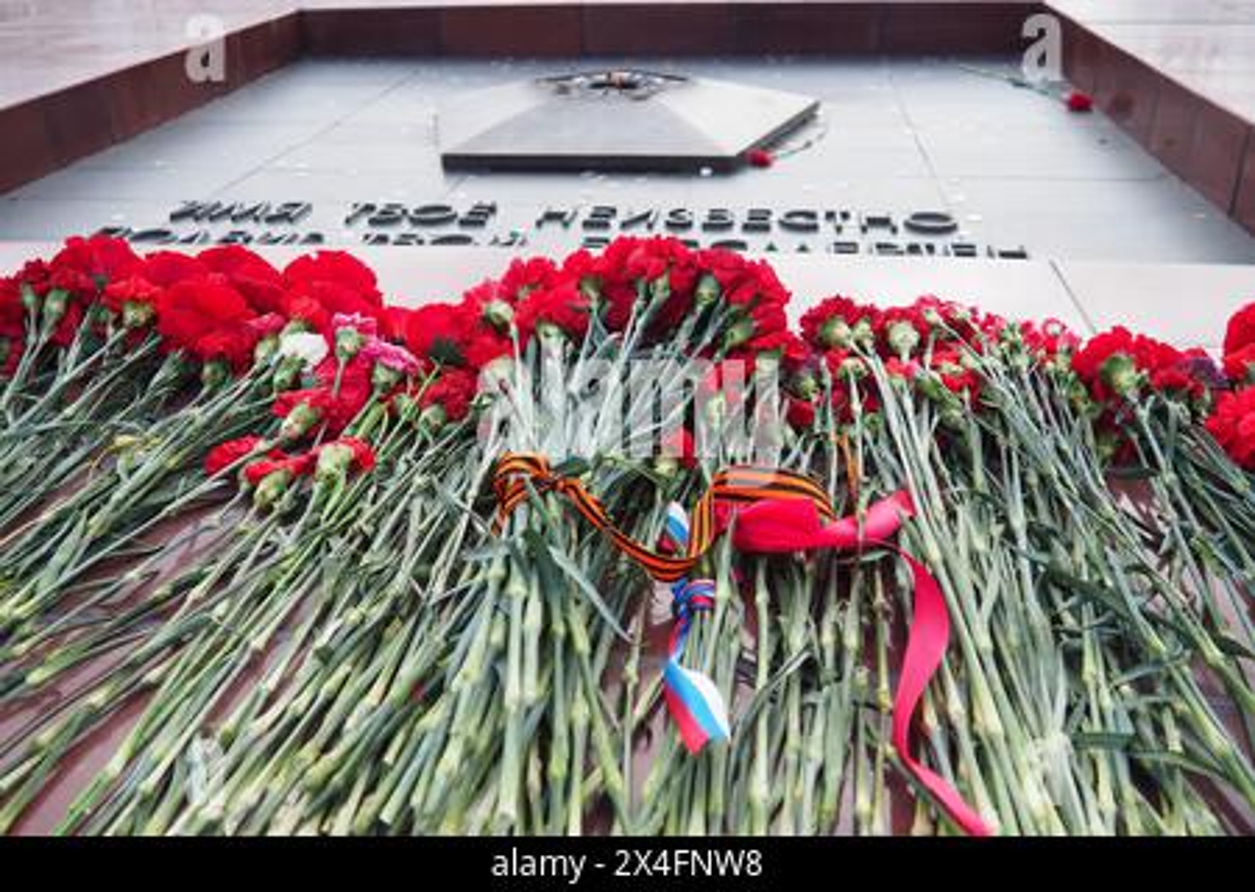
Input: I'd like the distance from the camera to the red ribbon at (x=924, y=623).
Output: About 98 centimeters.
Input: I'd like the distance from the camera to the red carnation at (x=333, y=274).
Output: About 136 centimeters.
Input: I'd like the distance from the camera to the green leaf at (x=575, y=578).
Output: About 95 centimeters.
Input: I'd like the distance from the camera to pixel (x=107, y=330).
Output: About 130 centimeters.
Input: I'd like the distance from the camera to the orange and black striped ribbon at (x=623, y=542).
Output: About 102 centimeters.
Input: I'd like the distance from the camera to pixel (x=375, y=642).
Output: About 99 centimeters.
